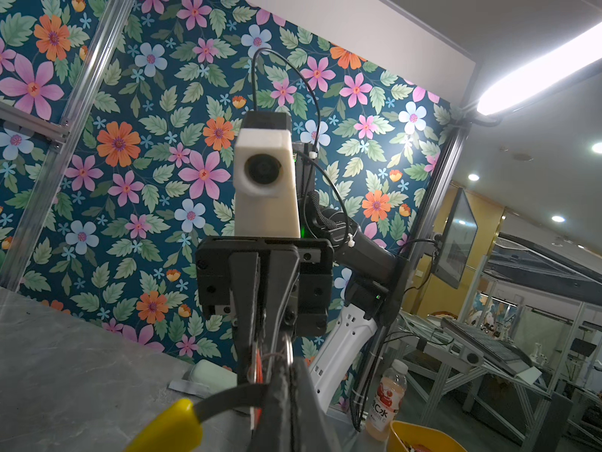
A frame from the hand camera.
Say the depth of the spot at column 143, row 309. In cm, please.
That's 70.5 centimeters.
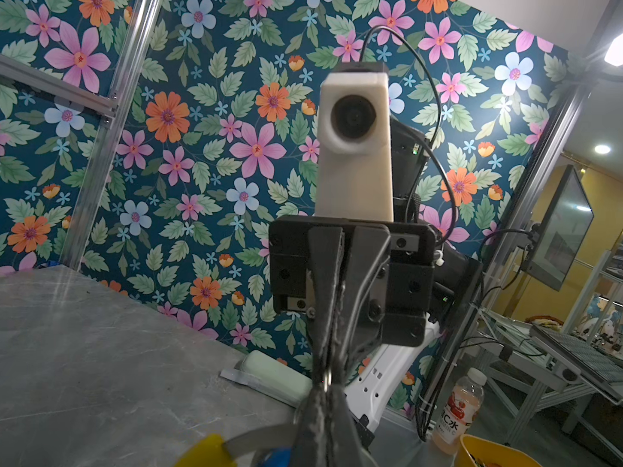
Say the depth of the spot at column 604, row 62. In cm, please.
That's 54.1 centimeters.
